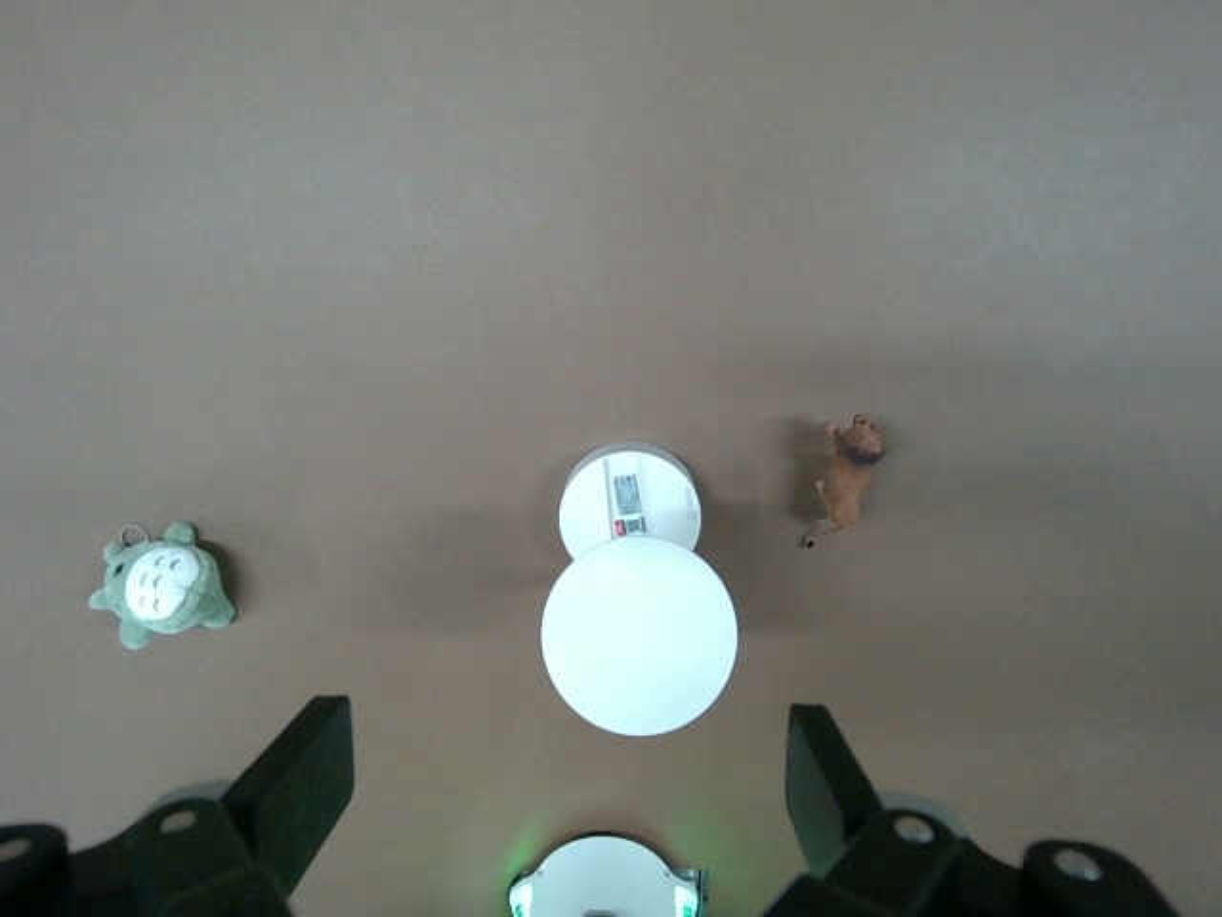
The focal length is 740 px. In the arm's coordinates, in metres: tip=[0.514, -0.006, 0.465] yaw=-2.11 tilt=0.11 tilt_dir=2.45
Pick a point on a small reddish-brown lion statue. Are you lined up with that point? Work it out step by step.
Small reddish-brown lion statue: at (860, 447)
Spot straight below the gripper: (613, 431)
Gap right in the picture ≈ 0.188 m
Gap up in the picture ≈ -0.006 m
Picture right, in the arm's axes = (cos(yaw), sin(yaw)) = (cos(-2.11), sin(-2.11)) = (-0.513, -0.858)
Picture up, in the arm's axes = (-sin(yaw), cos(yaw)) = (0.858, -0.513)
Move = gap right × picture right + gap up × picture up = 0.188 × (-0.513, -0.858) + (-0.006) × (0.858, -0.513) = (-0.102, -0.158) m
Target = tip + move = (0.514, -0.006) + (-0.102, -0.158) = (0.412, -0.164) m
Length of the move = √((-0.102)² + (-0.158)²) = 0.188 m
Lined up (within 0.02 m)? 0.188 ≥ 0.02, so no
